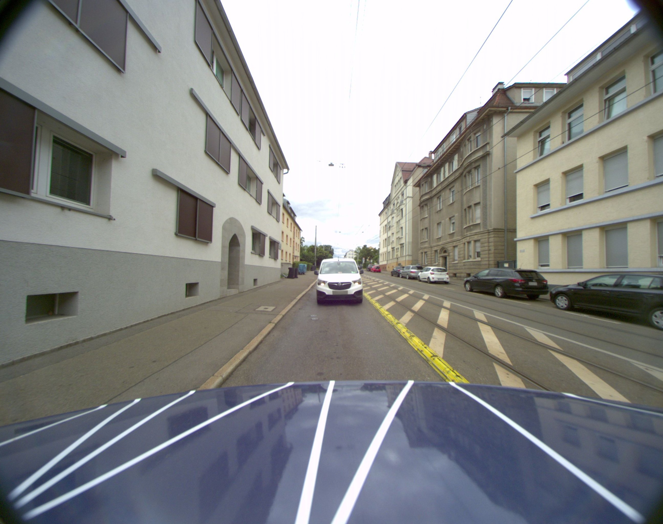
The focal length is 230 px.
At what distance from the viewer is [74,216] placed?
401 centimetres

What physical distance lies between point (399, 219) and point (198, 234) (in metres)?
38.8

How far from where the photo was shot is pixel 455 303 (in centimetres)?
984

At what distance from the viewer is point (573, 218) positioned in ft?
38.6

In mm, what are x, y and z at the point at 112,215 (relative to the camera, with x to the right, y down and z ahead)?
(-4183, -935, 4422)

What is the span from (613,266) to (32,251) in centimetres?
1799

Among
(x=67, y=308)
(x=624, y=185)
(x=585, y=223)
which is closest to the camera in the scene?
(x=67, y=308)

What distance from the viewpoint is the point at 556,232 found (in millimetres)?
12549

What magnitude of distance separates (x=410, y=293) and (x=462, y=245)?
1309cm

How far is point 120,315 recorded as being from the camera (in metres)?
4.60

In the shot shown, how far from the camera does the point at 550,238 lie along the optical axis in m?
13.1

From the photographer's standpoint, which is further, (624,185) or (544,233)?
(544,233)

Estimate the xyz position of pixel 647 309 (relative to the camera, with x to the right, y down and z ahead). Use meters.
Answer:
(8.34, 1.18, 6.16)

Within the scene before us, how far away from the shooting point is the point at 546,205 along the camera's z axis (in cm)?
1367

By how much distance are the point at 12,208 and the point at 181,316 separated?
406 centimetres

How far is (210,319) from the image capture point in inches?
248

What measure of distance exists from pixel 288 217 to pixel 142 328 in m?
32.3

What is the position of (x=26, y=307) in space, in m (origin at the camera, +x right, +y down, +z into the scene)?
(-4.21, 0.59, 3.20)

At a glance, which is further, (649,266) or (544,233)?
(544,233)

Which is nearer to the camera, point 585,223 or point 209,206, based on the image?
point 209,206

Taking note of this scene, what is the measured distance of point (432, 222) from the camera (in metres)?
29.9

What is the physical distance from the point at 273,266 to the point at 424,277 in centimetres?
1360

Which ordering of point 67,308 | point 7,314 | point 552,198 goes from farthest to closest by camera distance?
point 552,198 → point 67,308 → point 7,314
